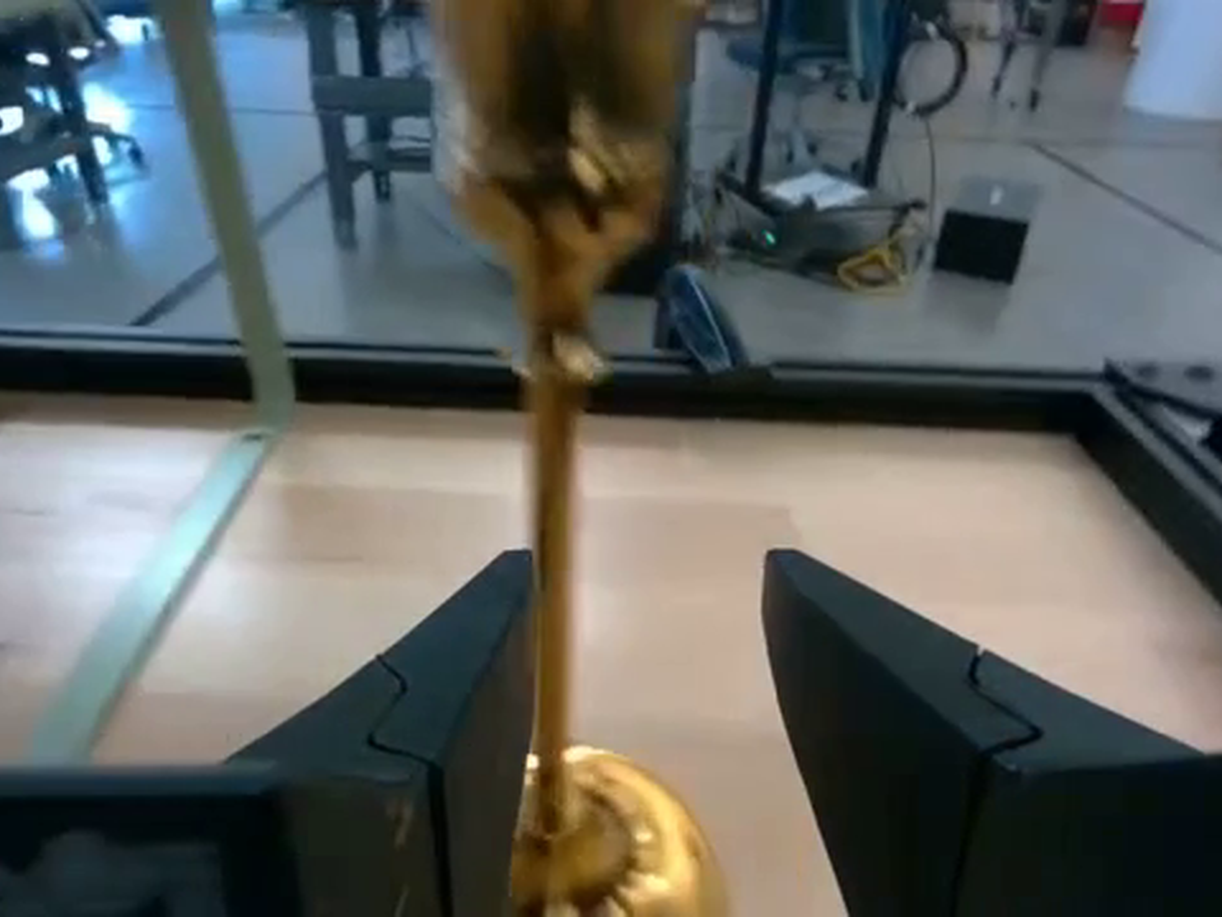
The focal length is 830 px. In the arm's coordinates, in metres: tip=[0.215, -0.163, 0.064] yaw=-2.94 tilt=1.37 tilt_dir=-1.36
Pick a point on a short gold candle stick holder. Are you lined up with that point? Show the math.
Short gold candle stick holder: at (551, 436)
Going straight down, the gripper lands at: (669, 594)
Gap right in the image: about -0.015 m
Gap up in the image: about 0.002 m
Image right, in the arm's axes = (cos(yaw), sin(yaw)) = (cos(-2.94), sin(-2.94)) = (-0.980, -0.200)
Image up, in the arm's axes = (-sin(yaw), cos(yaw)) = (0.200, -0.980)
Move = gap right * image right + gap up * image up = -0.015 * (-0.980, -0.200) + 0.002 * (0.200, -0.980) = (0.015, 0.001) m
Target = tip + move = (0.215, -0.163) + (0.015, 0.001) = (0.230, -0.162) m
Distance to move = sqrt(0.015^2 + 0.001^2) = 0.015 m
Lined up (within 0.02 m)? 0.015 < 0.02, so yes
